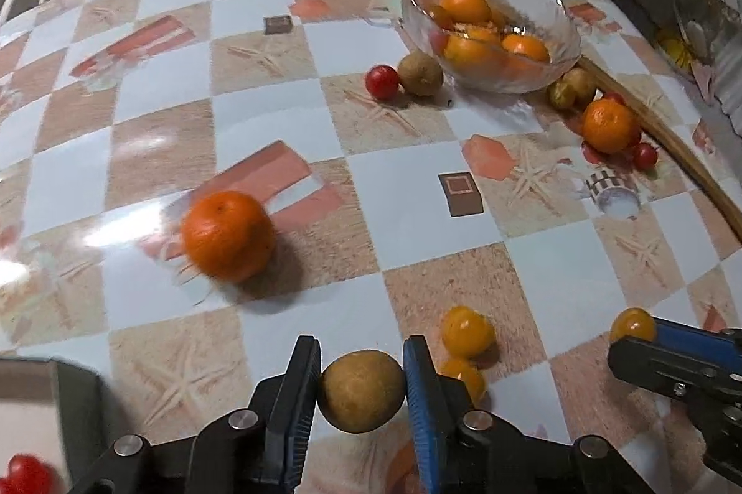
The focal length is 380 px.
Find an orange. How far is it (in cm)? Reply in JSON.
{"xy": [228, 234], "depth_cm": 13.8}
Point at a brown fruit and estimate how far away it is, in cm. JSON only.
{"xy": [421, 77], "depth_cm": 19.9}
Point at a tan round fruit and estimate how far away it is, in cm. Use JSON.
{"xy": [363, 389], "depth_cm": 10.0}
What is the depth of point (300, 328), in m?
0.16
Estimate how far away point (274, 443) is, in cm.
7.2
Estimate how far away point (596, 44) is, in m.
0.28
